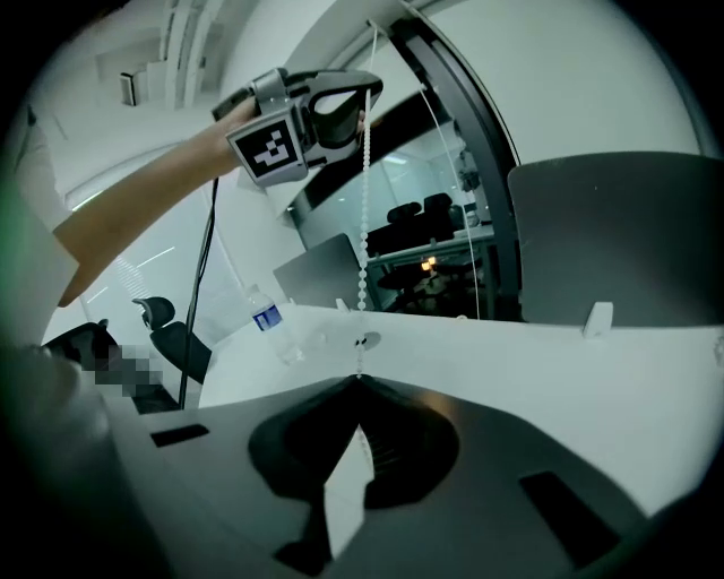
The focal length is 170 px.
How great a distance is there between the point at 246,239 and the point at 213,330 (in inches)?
27.80

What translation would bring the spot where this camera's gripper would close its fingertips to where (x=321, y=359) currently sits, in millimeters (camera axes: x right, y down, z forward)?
(-88, 112, 289)

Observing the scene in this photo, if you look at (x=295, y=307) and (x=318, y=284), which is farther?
(x=295, y=307)

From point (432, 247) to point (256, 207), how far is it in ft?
4.52

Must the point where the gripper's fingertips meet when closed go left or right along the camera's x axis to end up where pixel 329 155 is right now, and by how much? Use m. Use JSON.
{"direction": "left", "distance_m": 0.024}

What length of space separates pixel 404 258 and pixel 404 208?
95.0 cm

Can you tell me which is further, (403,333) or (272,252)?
(272,252)

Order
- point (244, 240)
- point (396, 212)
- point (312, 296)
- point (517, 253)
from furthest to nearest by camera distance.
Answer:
1. point (396, 212)
2. point (244, 240)
3. point (312, 296)
4. point (517, 253)

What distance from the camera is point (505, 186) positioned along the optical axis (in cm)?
35.9

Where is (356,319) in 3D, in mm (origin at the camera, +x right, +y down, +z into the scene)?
(-12, 87, 524)

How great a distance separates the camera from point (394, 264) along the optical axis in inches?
60.27

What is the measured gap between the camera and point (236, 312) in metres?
1.08

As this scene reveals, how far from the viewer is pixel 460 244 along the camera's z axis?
1.04 meters

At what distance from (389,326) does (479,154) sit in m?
0.56

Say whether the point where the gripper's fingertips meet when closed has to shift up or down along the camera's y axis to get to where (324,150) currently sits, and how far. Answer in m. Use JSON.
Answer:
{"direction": "up", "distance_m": 0.192}

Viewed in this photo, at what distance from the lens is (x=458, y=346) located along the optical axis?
0.27m

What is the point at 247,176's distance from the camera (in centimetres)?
97.4

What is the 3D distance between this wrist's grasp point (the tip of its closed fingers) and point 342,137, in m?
0.21

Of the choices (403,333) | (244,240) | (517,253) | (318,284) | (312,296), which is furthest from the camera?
(244,240)

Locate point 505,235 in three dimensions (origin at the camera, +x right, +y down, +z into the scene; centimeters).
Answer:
(44.9, -17.4, 42.5)

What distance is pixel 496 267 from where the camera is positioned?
3.531ft

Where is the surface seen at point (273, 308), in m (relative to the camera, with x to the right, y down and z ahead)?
(-0.210, 0.040, 0.383)

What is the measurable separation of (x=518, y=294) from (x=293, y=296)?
3.474ft

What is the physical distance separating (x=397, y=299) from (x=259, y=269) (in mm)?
1612

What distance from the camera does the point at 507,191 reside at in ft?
1.19

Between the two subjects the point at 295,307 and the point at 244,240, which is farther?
the point at 244,240

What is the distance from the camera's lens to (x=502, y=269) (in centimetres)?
47.5
